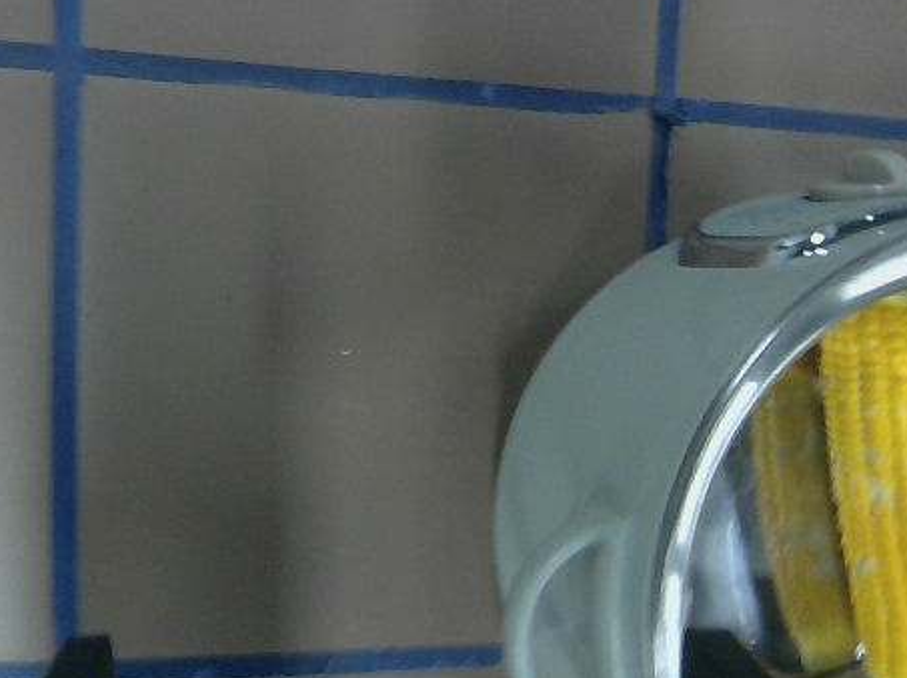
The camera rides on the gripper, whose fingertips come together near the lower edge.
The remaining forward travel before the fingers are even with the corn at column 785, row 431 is 8.1in.
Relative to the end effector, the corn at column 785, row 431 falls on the right.
